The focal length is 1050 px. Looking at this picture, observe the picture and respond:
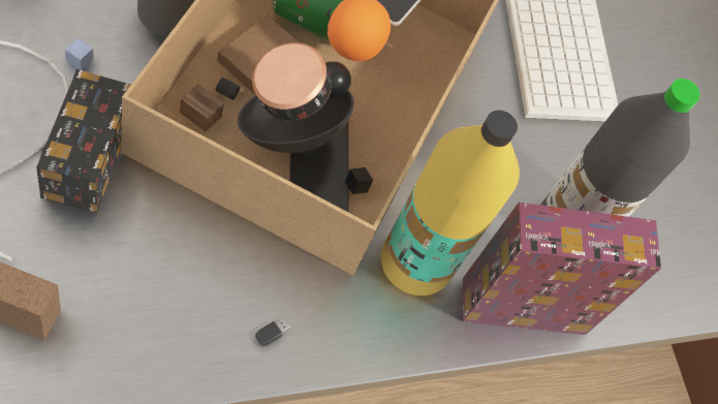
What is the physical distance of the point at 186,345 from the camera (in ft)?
3.680

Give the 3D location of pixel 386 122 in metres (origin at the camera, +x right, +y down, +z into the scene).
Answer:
(0.035, -0.099, 1.297)

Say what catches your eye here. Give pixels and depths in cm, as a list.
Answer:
- box (17, 299): 103.5 cm
- bottle (451, 205): 101.2 cm
- block (359, 180): 121.4 cm

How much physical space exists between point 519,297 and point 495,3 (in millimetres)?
370

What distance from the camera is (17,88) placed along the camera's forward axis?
1.219 meters

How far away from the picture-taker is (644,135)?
1047 mm

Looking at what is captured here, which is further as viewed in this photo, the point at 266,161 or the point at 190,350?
the point at 266,161

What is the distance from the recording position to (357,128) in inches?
50.56

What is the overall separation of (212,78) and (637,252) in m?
0.549

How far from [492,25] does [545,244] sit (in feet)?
1.528

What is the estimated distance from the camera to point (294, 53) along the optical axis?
46.12 inches

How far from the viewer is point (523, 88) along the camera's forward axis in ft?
4.441

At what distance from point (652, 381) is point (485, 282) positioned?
117.0 cm

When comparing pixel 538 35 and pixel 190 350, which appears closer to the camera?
pixel 190 350

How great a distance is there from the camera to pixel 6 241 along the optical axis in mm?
1134

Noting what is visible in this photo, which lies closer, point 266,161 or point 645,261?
point 645,261

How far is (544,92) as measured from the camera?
4.442 ft

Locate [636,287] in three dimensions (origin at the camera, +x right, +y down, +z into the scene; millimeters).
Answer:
(292, 90, 1094)
